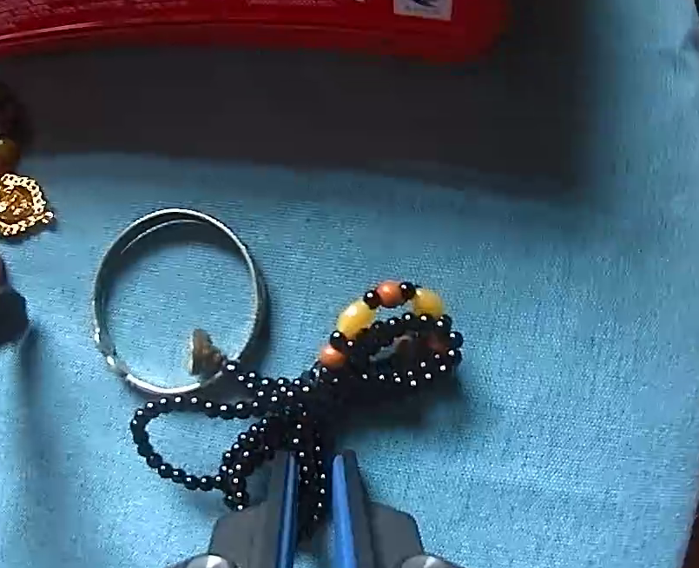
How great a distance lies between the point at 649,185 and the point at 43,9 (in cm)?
19.2

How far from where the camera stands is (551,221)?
13.3 cm

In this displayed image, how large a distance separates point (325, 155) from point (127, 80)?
0.074 meters

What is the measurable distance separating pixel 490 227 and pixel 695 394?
0.242ft

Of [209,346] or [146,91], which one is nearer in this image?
[209,346]

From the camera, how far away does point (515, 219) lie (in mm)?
134

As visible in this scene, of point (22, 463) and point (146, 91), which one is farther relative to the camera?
point (146, 91)

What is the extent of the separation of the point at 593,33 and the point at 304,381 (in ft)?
0.454

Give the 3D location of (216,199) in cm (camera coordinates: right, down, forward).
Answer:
(-3.6, -2.4, 14.2)

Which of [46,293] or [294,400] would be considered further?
[46,293]

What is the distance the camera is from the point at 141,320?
13.7cm

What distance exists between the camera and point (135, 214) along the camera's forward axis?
144 mm

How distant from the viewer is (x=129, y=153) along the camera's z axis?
0.487 ft

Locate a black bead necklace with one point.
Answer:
(304, 392)

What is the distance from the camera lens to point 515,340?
128 millimetres

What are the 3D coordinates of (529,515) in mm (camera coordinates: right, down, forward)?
(45, 56, 118)

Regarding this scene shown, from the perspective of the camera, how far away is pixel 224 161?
14.5 centimetres

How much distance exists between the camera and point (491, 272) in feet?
0.432
